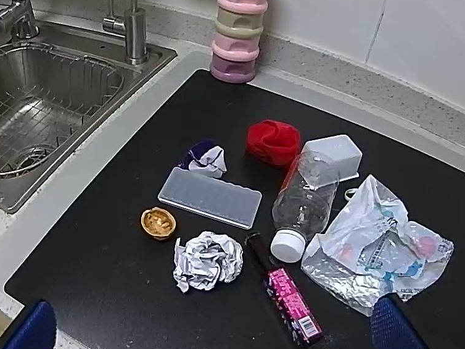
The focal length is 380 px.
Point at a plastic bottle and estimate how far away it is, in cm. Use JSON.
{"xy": [301, 210], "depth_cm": 37.8}
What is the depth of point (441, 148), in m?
0.538
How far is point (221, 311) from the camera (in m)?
0.346
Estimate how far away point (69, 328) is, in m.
0.319
